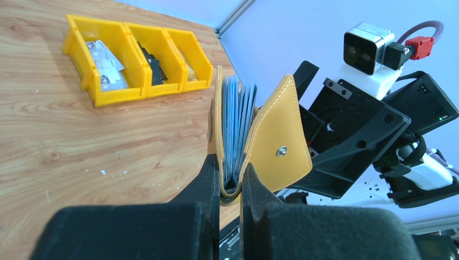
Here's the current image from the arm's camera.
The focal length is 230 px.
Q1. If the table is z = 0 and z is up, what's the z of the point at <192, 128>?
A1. 0mm

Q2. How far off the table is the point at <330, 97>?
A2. 404mm

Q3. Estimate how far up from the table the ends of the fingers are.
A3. 374mm

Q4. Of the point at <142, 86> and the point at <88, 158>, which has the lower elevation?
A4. The point at <88, 158>

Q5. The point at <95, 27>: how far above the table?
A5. 57mm

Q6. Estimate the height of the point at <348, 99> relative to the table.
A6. 421mm

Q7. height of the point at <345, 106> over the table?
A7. 414mm

